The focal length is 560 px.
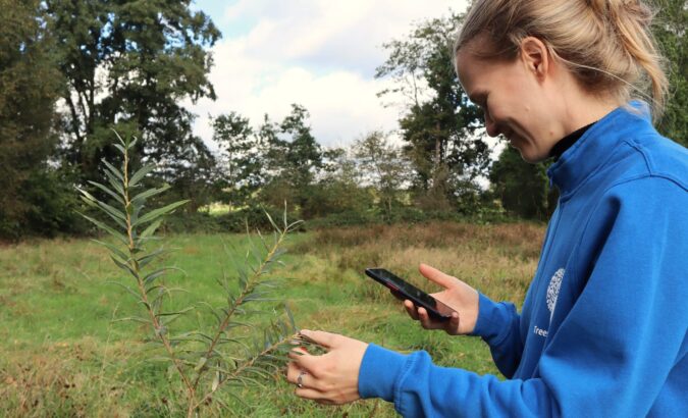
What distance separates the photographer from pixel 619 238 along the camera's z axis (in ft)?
2.64

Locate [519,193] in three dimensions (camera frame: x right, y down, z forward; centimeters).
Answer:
(843, -76, 2694)

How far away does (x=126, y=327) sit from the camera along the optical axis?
244 inches

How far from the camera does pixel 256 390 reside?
3238 millimetres

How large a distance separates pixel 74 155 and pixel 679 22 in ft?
88.5

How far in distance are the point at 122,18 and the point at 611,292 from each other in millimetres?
27851

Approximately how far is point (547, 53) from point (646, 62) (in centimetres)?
21

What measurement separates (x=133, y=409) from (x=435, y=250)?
9.44 meters

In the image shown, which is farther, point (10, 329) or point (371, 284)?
point (371, 284)

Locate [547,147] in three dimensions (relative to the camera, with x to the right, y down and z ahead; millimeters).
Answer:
(392, -119, 1079)

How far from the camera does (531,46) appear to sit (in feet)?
3.32

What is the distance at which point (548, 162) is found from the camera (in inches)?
876

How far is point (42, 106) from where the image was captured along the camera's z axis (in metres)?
17.8

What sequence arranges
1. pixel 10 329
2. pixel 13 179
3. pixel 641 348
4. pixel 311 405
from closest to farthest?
1. pixel 641 348
2. pixel 311 405
3. pixel 10 329
4. pixel 13 179

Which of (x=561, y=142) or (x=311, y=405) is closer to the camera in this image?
(x=561, y=142)

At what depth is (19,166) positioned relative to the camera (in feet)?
58.2

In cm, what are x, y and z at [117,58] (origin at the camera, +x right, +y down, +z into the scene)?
(-1017, -676, 2519)

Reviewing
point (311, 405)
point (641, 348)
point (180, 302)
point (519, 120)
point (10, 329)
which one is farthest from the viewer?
point (180, 302)

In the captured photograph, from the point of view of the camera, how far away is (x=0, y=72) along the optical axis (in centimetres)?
1658

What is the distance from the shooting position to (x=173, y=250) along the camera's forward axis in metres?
0.95

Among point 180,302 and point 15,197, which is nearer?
point 180,302

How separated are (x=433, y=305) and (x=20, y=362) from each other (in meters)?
3.07

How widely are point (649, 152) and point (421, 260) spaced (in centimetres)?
865
